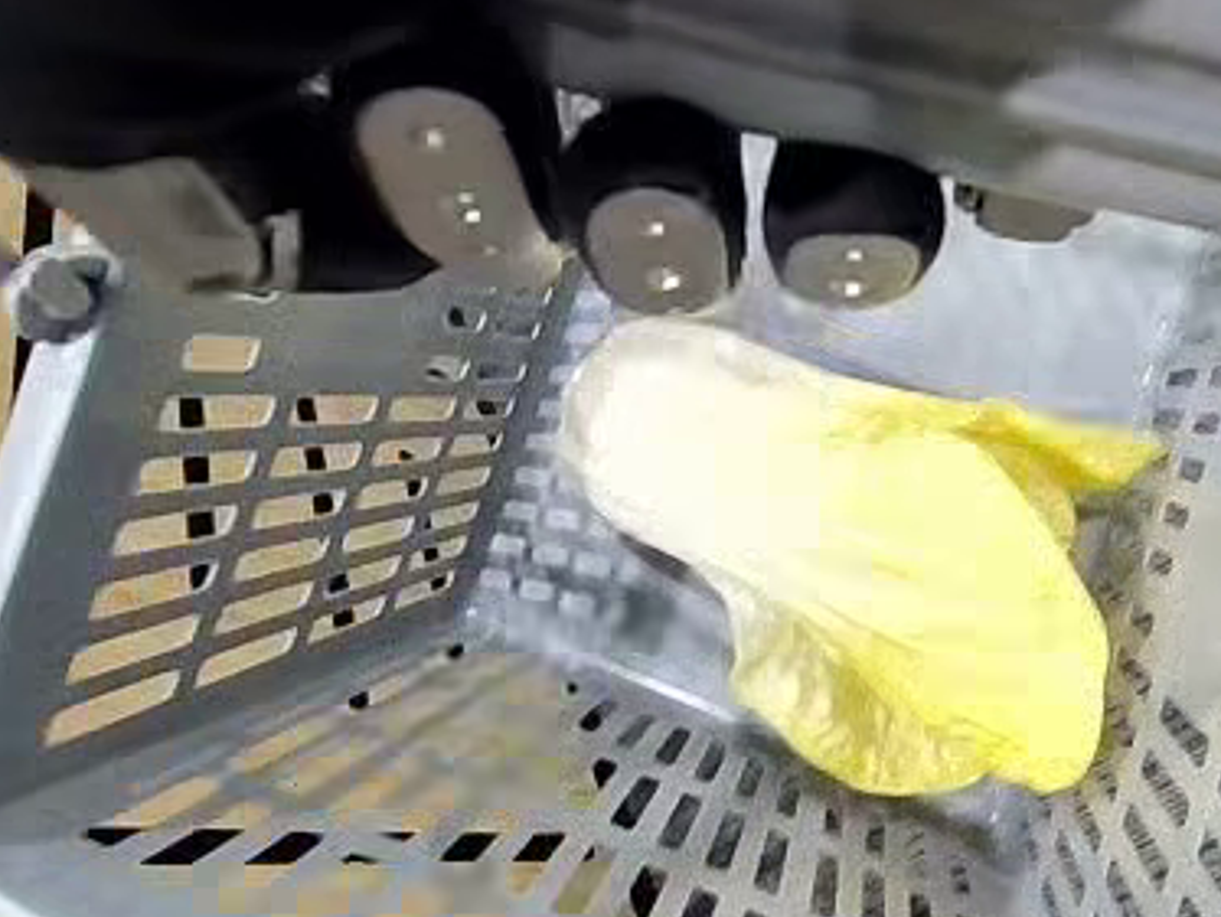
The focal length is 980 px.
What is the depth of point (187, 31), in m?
0.056
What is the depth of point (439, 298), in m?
0.301
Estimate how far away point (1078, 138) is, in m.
0.064
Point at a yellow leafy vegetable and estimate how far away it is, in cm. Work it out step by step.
Position in the image: (879, 530)
Opposite edges: (787, 743), (877, 386)
Span in pixels = sqrt((877 - 787)**2 + (743 - 386)**2) = 368 px
True span ~ 11.2 cm
Distance = focal length * true span / span in pixels = 980 * 11.2 / 368 = 29.8 cm
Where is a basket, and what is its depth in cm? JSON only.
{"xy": [318, 752], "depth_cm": 25.5}
